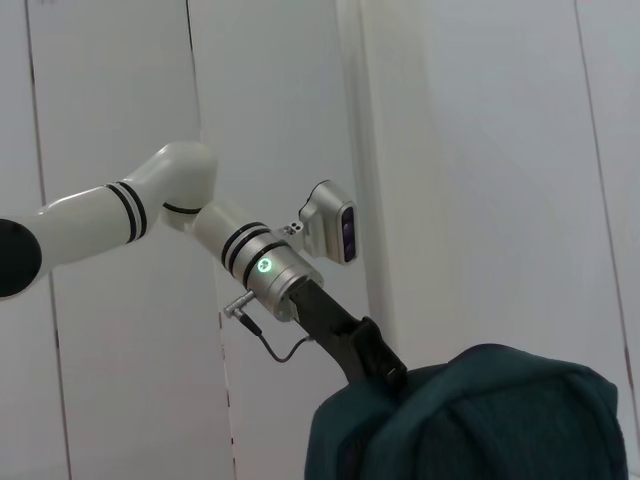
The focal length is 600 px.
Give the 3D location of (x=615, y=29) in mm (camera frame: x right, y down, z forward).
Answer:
(306, -226, 648)

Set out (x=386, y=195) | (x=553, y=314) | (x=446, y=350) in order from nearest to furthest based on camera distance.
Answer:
(x=553, y=314) → (x=446, y=350) → (x=386, y=195)

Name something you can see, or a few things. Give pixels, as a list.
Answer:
- bag [481,421]

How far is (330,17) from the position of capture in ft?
5.028

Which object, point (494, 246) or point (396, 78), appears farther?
point (396, 78)

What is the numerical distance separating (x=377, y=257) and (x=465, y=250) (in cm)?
51.8

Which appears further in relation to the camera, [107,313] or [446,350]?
[107,313]

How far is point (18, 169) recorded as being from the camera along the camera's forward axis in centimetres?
150.9

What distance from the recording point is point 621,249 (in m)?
0.671

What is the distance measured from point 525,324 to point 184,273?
3.072ft

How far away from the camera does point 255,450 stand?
1.547 m

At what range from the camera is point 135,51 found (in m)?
1.554

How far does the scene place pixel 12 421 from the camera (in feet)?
4.822

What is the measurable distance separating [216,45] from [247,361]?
2.657 ft

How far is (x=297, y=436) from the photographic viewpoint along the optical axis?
60.70 inches

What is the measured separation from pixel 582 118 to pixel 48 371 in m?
1.332

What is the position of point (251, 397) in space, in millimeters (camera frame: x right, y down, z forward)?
(-191, 395, 1545)

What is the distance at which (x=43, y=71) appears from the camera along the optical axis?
1.524 meters
